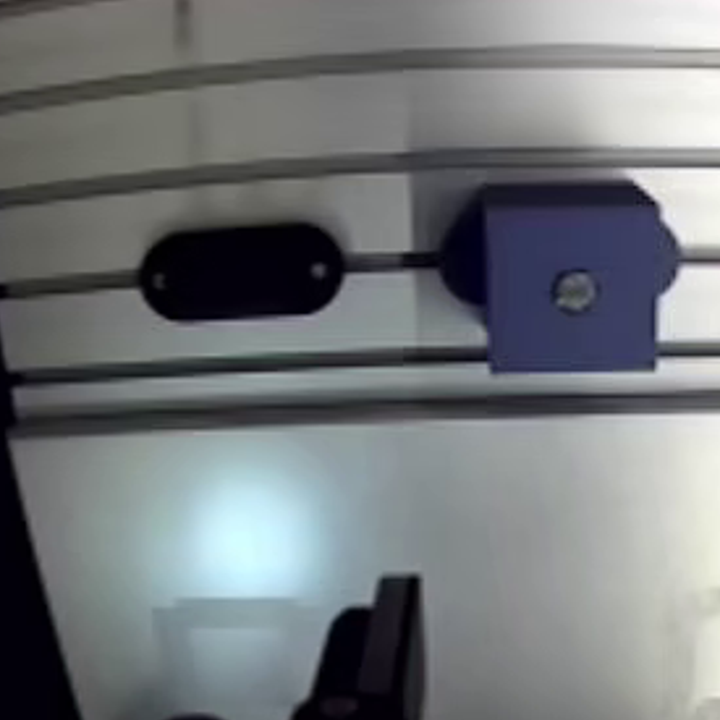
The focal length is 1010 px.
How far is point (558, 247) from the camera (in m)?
0.418
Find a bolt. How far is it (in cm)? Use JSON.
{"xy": [574, 286], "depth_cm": 42.8}
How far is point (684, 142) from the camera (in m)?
0.466
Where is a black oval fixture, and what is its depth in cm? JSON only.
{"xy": [244, 270], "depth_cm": 47.4}
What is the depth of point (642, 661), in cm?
58.5
